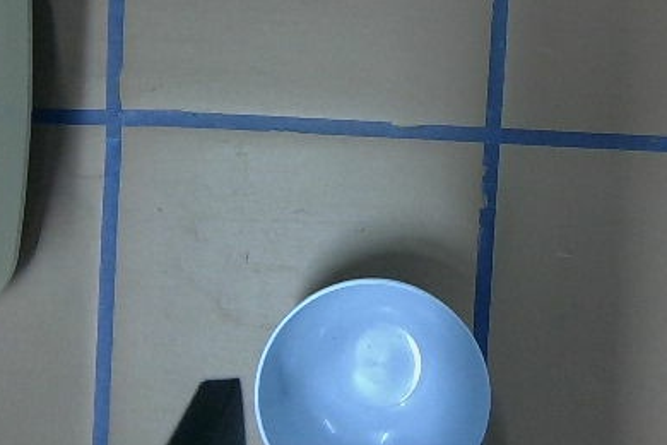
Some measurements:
In this image, the depth of the blue bowl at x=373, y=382 is roughly 51 cm.
With respect to the fingers, the blue bowl is located on the left.
